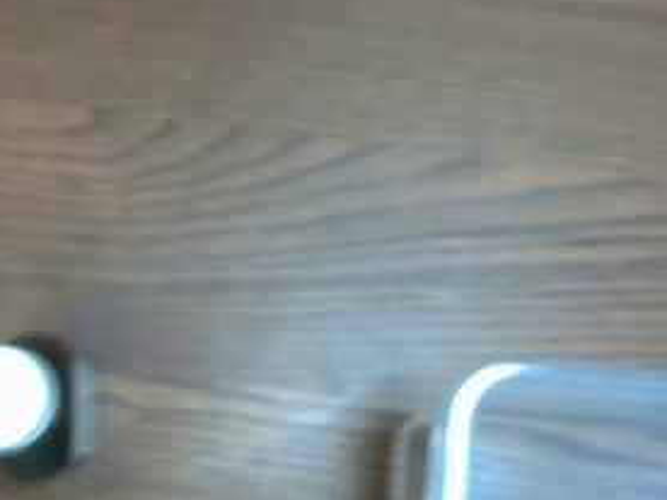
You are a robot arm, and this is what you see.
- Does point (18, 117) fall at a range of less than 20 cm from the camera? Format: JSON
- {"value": false}
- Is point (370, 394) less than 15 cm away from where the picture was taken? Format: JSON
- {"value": false}
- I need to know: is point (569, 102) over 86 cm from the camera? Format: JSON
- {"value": false}
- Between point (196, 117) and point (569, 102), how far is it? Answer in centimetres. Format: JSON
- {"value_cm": 18.2}
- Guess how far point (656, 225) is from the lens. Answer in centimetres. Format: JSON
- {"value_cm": 39.0}
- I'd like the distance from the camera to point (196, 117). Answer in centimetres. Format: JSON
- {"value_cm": 36.6}
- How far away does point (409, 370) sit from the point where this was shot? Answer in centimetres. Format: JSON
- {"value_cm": 35.2}
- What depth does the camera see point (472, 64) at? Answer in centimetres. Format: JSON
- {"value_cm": 39.6}
